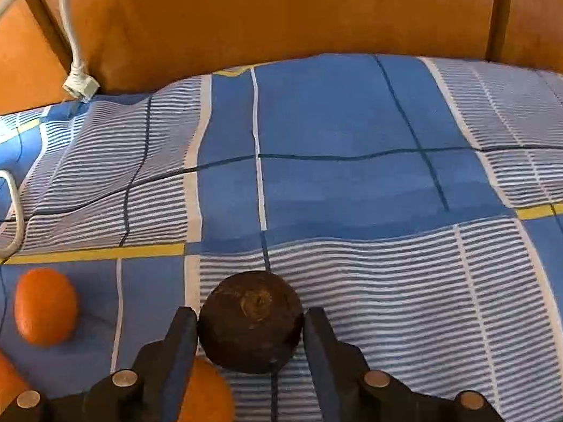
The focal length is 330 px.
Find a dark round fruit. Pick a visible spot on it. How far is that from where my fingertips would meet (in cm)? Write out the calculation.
Where the fingertips would meet: at (252, 318), depth ≈ 12.9 cm
Dark round fruit: at (251, 317), depth ≈ 11.4 cm
Ahead = object depth - fingertip depth = 11.4 - 12.9 = -1.5 cm
Right of the fingertips ≈ 0.0 cm
Down from the fingertips ≈ -0.5 cm
Total distance = sqrt(ahead^2 + right^2 + down^2) = sqrt((-1.5)^2 + 0.0^2 + (-0.5)^2) = 1.6 cm
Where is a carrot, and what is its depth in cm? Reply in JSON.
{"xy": [1, 384], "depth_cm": 11.6}
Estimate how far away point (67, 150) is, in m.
0.239
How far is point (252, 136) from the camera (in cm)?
18.2
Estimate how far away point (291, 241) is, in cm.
14.8
